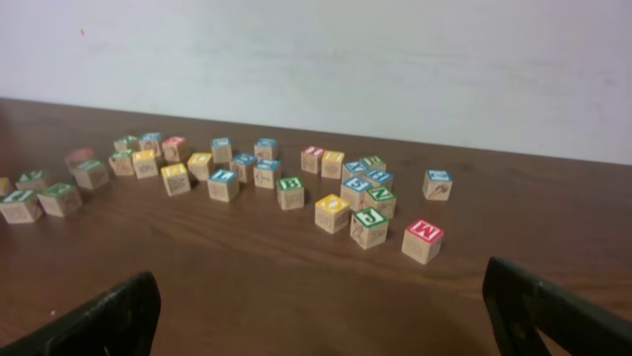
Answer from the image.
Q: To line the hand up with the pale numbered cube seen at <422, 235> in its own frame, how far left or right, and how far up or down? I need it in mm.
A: right by 111, down by 121
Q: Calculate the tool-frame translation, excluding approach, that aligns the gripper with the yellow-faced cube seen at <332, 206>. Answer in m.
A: right by 0.021, down by 0.115
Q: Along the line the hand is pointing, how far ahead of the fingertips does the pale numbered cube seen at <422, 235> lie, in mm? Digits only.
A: 204
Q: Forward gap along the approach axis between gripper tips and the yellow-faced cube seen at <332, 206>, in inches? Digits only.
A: 10.0
